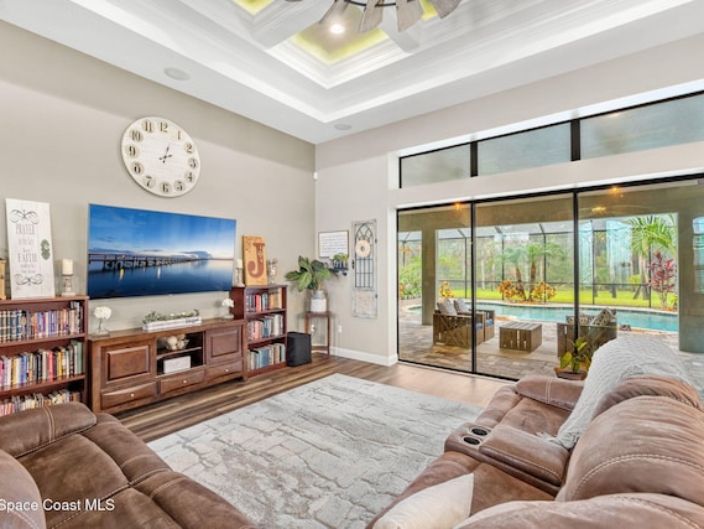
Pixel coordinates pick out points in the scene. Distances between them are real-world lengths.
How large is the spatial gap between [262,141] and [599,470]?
17.4 ft

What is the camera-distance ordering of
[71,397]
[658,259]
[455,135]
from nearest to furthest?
[71,397], [658,259], [455,135]

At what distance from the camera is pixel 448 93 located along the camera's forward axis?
14.1ft

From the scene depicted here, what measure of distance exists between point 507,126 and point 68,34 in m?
4.58

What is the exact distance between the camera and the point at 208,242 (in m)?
4.41

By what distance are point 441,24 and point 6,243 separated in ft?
14.9

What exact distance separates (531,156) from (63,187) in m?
5.04

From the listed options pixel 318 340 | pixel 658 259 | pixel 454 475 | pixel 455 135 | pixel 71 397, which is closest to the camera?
pixel 454 475

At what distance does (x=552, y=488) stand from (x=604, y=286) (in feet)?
10.8

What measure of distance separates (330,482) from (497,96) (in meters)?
4.40

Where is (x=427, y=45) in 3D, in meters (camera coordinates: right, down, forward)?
(0.80, -2.34, 3.85)

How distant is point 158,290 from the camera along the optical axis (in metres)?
3.97

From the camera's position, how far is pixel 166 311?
415cm

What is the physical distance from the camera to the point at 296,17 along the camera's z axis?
328 cm

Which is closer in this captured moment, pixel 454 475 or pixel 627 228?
pixel 454 475

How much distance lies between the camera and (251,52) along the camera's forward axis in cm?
388

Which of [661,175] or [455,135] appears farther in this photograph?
[455,135]

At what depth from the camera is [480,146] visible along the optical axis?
4.72 meters

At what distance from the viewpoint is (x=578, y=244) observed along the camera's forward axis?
411 cm

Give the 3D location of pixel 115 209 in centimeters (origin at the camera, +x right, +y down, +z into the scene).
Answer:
(-240, -55, 357)

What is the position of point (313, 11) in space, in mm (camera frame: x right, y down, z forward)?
(-344, -2232, 3164)

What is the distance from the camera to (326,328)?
597cm

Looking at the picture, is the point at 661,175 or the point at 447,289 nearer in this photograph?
the point at 661,175
